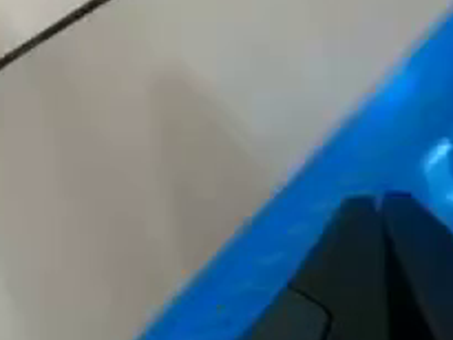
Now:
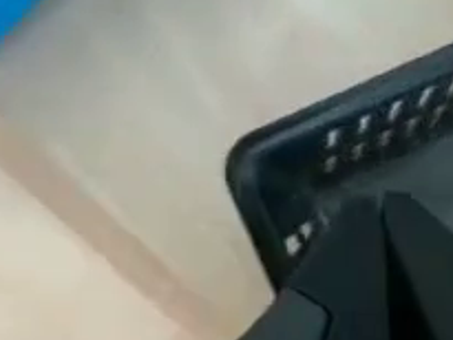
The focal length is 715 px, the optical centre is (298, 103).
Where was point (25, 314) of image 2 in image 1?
out of view
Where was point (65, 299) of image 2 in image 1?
out of view
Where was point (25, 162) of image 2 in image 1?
out of view
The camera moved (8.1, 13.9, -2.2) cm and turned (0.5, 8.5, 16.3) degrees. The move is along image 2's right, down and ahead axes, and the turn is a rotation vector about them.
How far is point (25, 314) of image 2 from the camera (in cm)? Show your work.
Match in image 1: out of view, so can't triangulate
Depth ≈ 22.0 cm
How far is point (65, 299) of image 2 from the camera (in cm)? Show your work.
Match in image 1: out of view, so can't triangulate
Depth ≈ 22.1 cm
